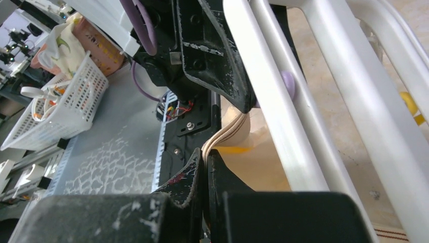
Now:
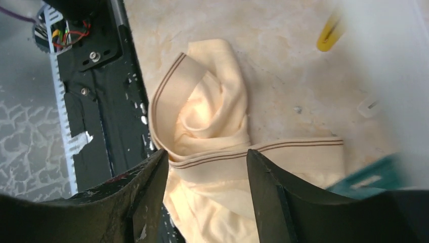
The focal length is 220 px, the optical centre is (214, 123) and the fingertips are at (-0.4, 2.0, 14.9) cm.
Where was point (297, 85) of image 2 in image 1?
[371, 169]
